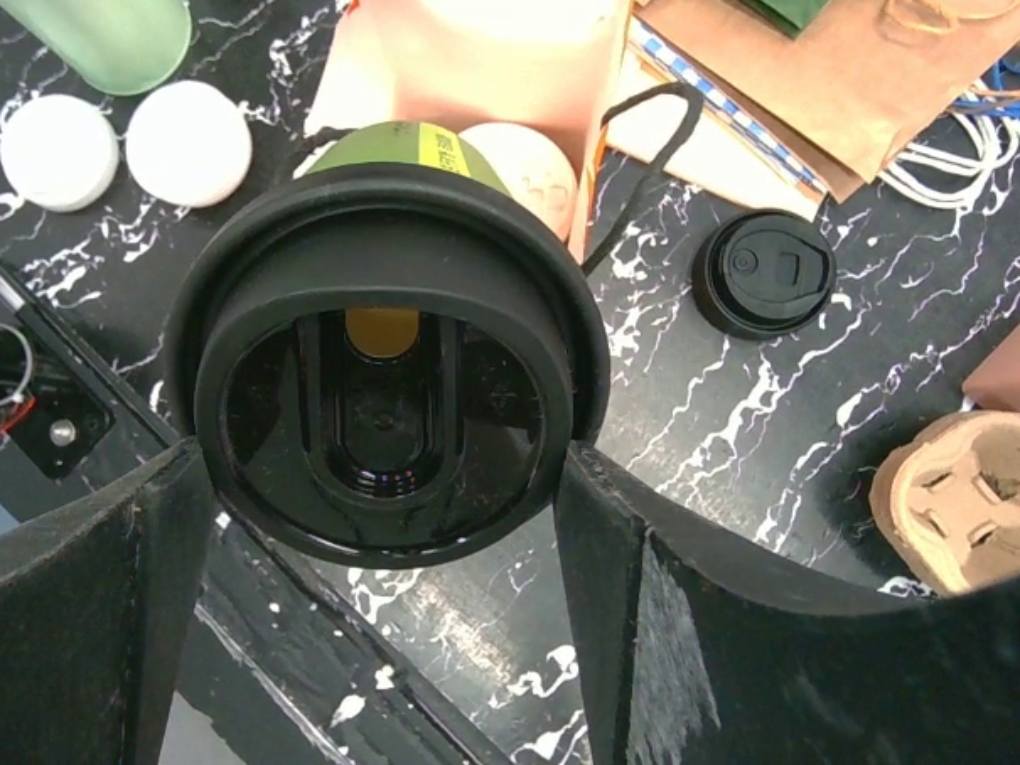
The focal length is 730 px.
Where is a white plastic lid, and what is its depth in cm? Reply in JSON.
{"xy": [59, 140], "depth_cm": 56.7}
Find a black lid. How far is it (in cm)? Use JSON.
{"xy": [764, 263], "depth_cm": 48.6}
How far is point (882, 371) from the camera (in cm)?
50.7
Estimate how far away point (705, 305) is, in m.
0.513
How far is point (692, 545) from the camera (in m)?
0.089
